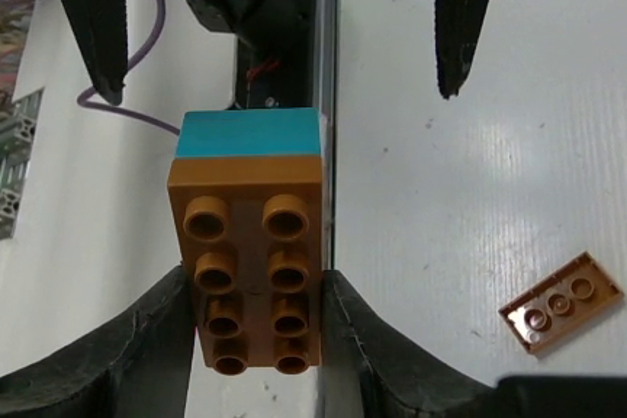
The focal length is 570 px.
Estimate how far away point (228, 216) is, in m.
0.117
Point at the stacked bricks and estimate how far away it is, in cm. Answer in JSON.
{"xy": [247, 243], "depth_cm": 12.4}
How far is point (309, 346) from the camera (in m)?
0.145
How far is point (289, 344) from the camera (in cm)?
14.3
